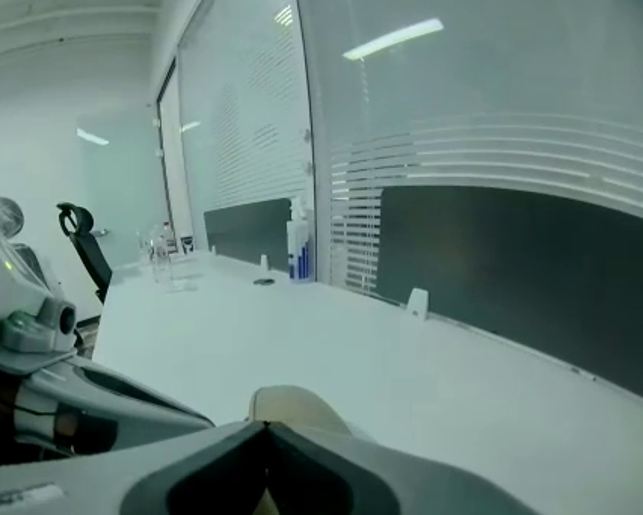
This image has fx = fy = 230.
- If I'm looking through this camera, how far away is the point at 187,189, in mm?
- 1450mm.
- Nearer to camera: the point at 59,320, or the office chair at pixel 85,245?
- The point at 59,320.
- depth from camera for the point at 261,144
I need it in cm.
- 79.8cm.
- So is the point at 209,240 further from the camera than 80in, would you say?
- No.
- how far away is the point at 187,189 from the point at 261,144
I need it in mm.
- 975mm.
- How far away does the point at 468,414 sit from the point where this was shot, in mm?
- 210mm.
